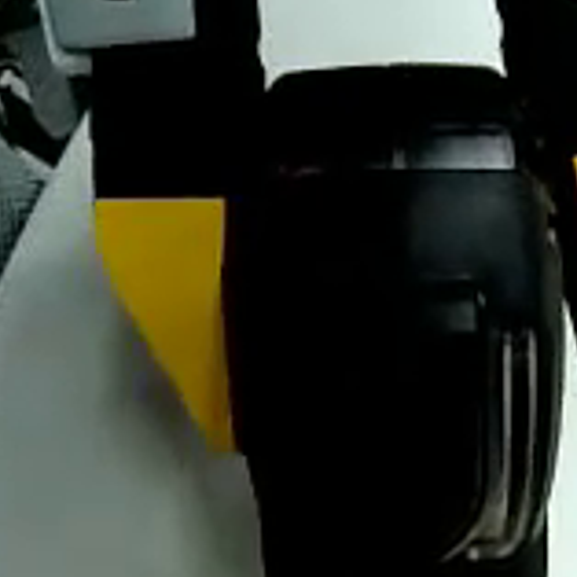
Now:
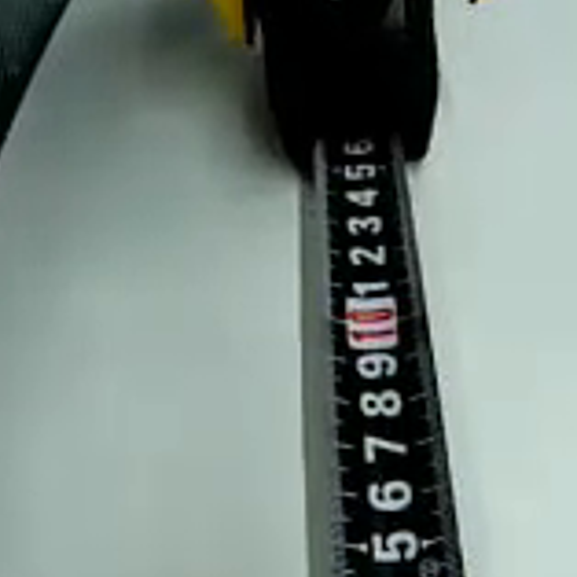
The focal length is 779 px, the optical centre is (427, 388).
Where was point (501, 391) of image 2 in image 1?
out of view
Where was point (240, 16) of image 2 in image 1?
[222, 392]
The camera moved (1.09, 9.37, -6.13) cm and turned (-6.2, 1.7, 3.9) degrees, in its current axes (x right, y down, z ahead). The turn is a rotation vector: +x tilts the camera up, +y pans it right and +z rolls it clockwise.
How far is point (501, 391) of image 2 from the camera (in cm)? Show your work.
Match in image 1: out of view, so can't triangulate
Estimated depth ~ 17.0 cm
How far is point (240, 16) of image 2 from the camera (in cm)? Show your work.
Match in image 1: (222, 392)
Lens distortion: too large to triangulate
Estimated depth ~ 19.8 cm
